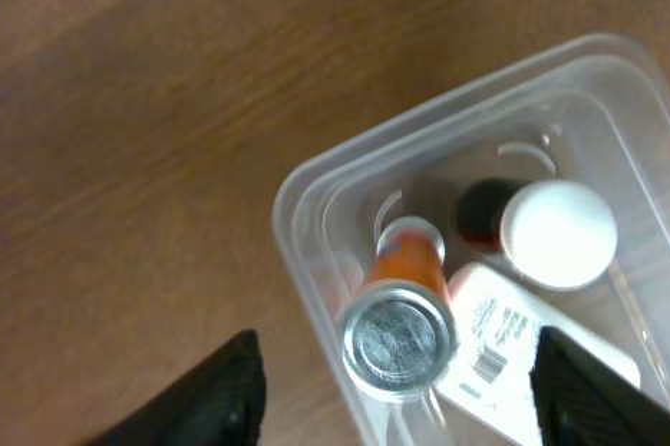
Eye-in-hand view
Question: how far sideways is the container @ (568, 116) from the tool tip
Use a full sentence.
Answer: For the fingers to line up with the container @ (568, 116), the hand should shift 87 millimeters to the right.

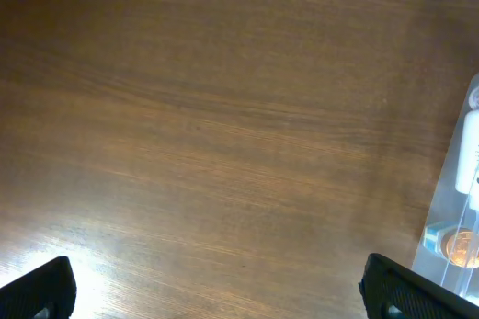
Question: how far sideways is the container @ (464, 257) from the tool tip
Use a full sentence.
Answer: For the fingers to line up with the container @ (464, 257), the hand should shift 256 millimeters to the right.

